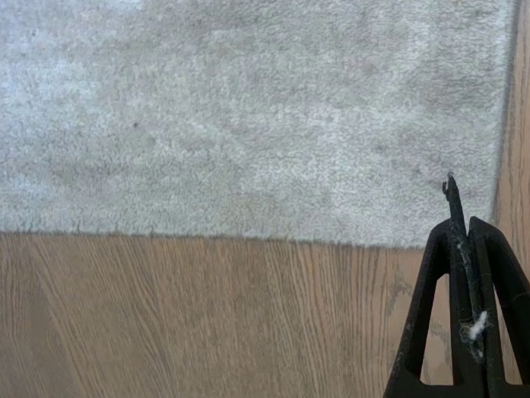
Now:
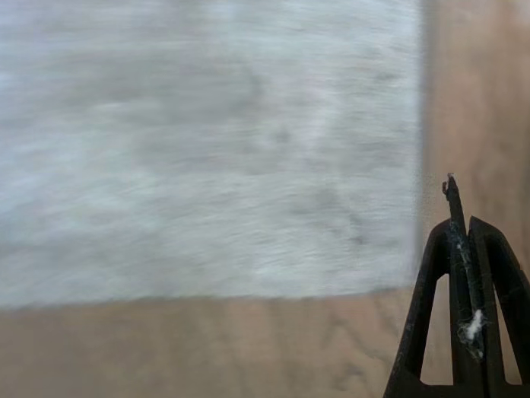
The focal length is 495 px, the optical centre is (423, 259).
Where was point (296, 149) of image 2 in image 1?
[387, 82]
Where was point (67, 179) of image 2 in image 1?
[175, 101]
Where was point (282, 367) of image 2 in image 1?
[341, 332]
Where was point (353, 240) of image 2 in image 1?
[431, 182]
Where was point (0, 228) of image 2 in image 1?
[108, 149]
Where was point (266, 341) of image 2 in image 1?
[329, 299]
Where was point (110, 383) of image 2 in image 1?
[172, 331]
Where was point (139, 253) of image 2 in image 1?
[225, 183]
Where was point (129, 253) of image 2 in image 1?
[216, 183]
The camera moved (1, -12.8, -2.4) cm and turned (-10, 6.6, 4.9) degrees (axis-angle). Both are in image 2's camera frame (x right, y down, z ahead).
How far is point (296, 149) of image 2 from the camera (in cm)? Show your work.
Same point in image 1: (387, 82)
Lens distortion: small
Without the rotation = (387, 82) rotated by (10, -6.6, -4.9) degrees = (303, -21)
Disparity in y = -21 - 149 = -170 px
Pixels from centre = -21 - 259 = -280 px
Depth = (focal length * move down - pixels from centre * move ahead) / disparity = (495 * (-12.8) - (-280) * (-2.4)) / (-170) = (-6336 - 672) / (-170) = -7008 / (-170) = 41.2 cm
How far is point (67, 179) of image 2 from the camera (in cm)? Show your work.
Same point in image 1: (175, 101)
Lens distortion: small
Without the rotation = (175, 101) rotated by (10, -6.6, -4.9) degrees = (57, 12)
Disparity in y = 12 - 179 = -167 px
Pixels from centre = 12 - 259 = -247 px
Depth = (focal length * move down - pixels from centre * move ahead) / disparity = (495 * (-12.8) - (-247) * (-2.4)) / (-167) = (-6336 - 592.8) / (-167) = -6928.8 / (-167) = 41.5 cm
